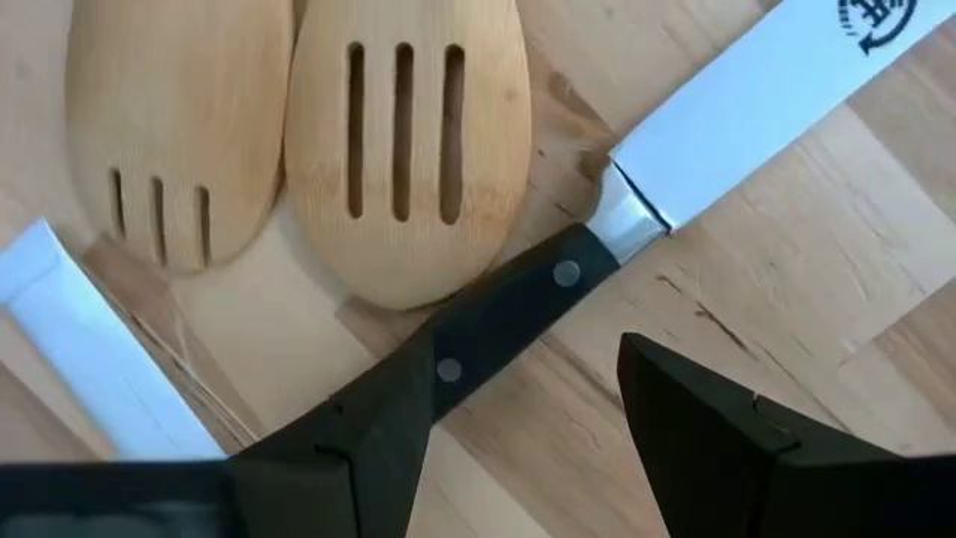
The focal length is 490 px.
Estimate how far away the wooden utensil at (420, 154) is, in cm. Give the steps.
True span ≈ 6.6 cm
Endpoints: (286, 154), (528, 154)
Apparent span = 528 − 286 = 242 px
Distance from the camera = focal length × true span / apparent span = 490 × 6.6 / 242 = 13.4 cm
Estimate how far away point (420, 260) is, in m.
0.134
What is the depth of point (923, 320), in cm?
12.3
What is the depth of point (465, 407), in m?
0.140
